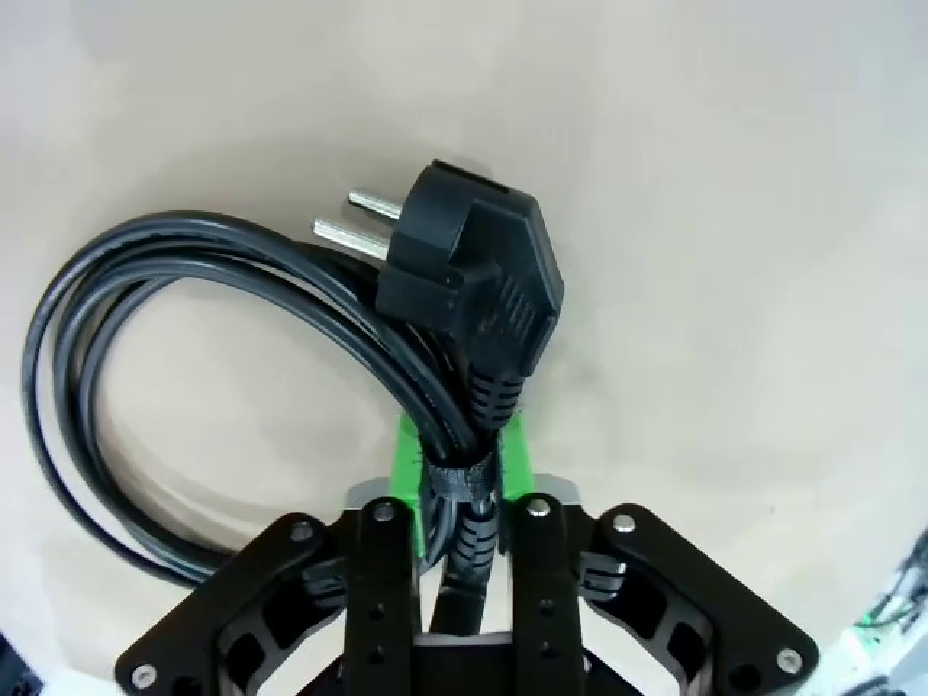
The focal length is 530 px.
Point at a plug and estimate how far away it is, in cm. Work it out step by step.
Pixel: (469, 274)
Opposite edges: (410, 323), (540, 209)
Span in the image = √((540 - 410)² + (323 - 209)²) = 173 px
Physical span ≈ 3.7 cm
Depth = focal length × physical span / span in the image = 530 × 3.7 / 173 = 11.3 cm
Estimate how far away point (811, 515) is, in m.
0.187
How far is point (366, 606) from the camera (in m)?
0.085
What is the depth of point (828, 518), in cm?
19.0
